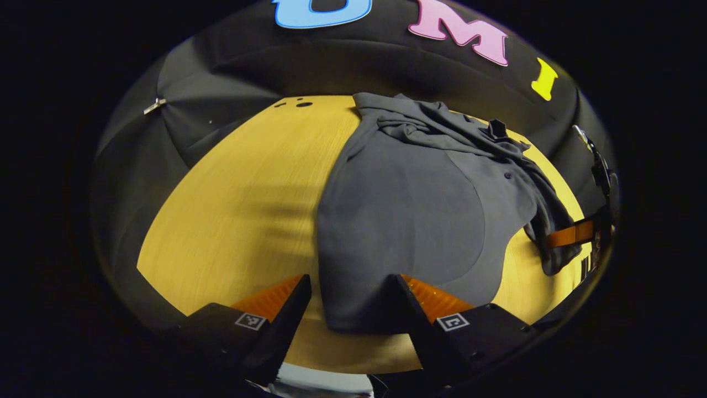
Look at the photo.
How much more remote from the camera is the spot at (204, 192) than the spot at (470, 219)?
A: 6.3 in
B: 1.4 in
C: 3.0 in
B
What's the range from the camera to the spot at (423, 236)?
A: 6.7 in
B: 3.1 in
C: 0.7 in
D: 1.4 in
A
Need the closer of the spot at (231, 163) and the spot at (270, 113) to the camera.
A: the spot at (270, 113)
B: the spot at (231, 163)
B
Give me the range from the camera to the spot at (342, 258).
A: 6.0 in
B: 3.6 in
A
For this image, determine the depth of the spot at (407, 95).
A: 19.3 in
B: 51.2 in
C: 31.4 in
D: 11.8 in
A
